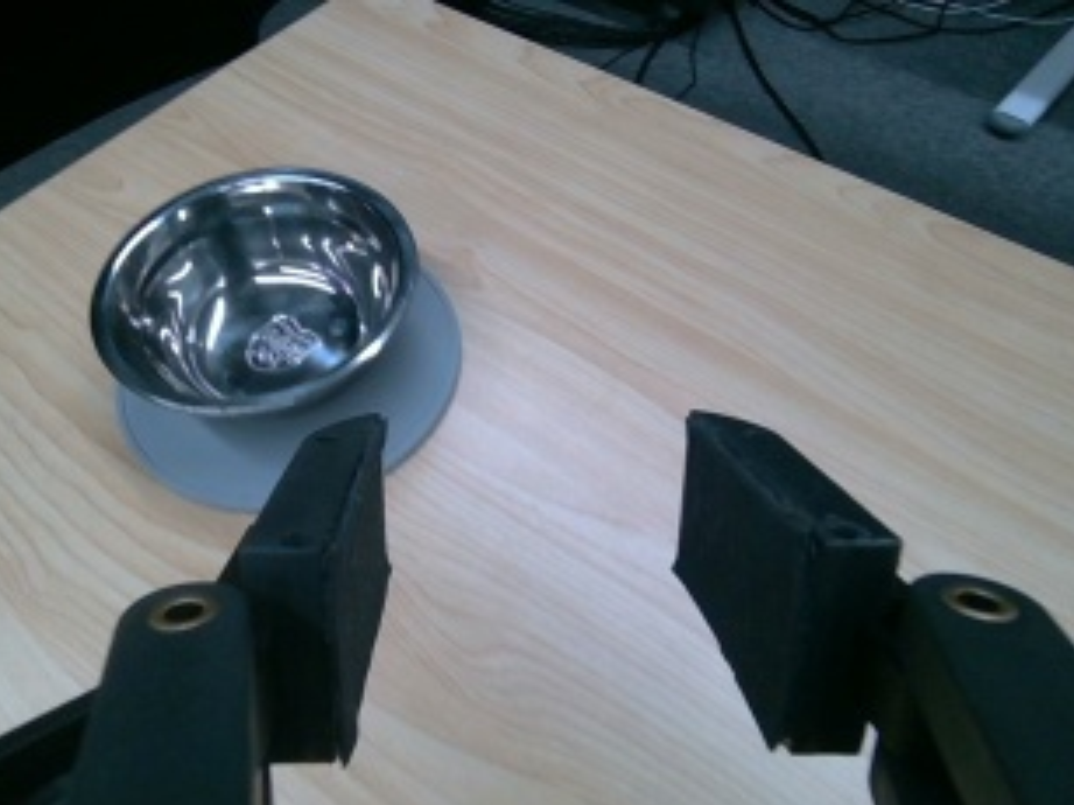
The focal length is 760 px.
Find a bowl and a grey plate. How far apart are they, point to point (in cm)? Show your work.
Bowl: at (257, 281), depth ≈ 36.7 cm
Grey plate: at (215, 456), depth ≈ 33.1 cm
Difference in the image plane ≈ 8.3 cm
Depth difference = 36.7 - 33.1 = 3.6 cm
Distance = √(difference in the image plane² + depth difference²) = √(8.3² + 3.6²) = 9.0 cm
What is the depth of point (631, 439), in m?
0.33
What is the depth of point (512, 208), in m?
0.41
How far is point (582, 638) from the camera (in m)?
0.28
